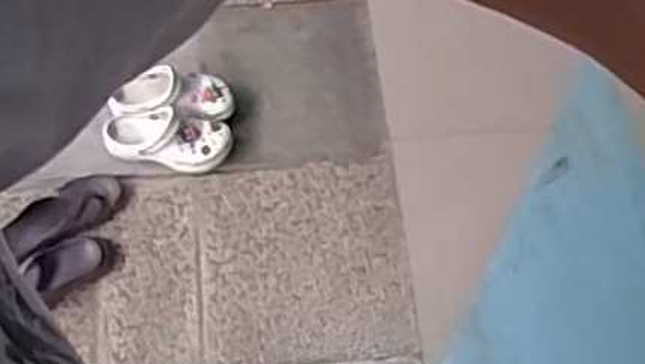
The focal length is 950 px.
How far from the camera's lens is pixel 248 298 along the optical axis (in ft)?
5.94

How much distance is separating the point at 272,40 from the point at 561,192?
57.68 inches

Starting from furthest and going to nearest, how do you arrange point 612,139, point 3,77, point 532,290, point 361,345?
point 361,345
point 532,290
point 612,139
point 3,77

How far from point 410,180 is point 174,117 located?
49.7cm

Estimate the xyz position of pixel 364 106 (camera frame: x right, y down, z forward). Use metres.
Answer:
(0.090, -0.160, 2.017)

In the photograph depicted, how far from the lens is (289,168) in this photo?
1928mm

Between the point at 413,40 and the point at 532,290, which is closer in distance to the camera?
the point at 532,290

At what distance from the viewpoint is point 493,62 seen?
2.09 metres

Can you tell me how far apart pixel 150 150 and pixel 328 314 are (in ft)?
1.58

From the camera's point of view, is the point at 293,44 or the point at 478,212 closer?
the point at 478,212

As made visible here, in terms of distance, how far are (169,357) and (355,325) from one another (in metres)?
0.35

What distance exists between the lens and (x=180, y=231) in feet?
6.11

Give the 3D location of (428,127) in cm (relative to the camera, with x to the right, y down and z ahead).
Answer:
(22.6, -11.6, 203.1)

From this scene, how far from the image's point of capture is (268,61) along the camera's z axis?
2065mm

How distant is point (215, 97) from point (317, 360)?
0.57 metres

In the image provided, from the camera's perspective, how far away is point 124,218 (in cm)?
185.3

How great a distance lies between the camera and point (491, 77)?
6.768 ft

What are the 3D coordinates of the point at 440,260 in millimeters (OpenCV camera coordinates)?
(228, 152, 1839)

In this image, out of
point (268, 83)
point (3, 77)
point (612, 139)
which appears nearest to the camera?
point (3, 77)

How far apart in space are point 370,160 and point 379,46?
0.37 meters

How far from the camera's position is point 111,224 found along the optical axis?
1.84 m

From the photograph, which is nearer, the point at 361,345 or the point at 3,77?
the point at 3,77

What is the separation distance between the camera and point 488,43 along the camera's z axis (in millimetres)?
2116
